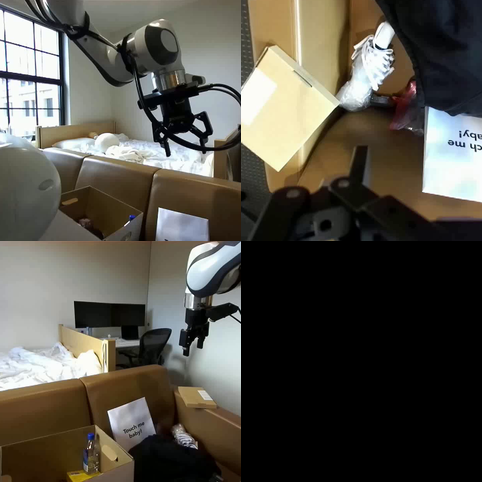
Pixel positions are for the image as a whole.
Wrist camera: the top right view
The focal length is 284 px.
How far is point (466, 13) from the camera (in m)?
0.529
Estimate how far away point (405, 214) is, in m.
0.090
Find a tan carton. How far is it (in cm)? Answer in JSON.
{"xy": [278, 108], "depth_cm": 56.3}
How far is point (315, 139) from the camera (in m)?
0.679
